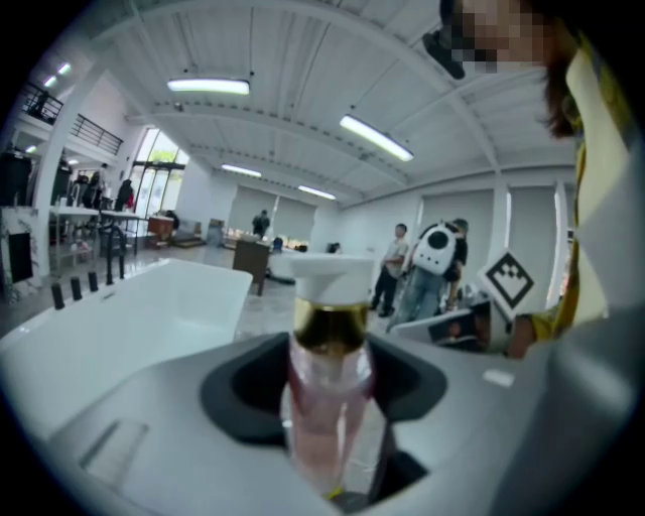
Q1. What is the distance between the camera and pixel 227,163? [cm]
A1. 352 centimeters.

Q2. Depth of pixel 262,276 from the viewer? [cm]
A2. 203 centimeters.

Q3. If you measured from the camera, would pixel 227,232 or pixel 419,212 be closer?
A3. Pixel 419,212.

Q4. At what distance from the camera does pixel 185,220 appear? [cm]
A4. 437 centimeters.

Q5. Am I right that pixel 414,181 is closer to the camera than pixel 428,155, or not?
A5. Nope.

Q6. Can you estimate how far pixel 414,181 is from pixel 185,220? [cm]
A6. 723 centimeters.

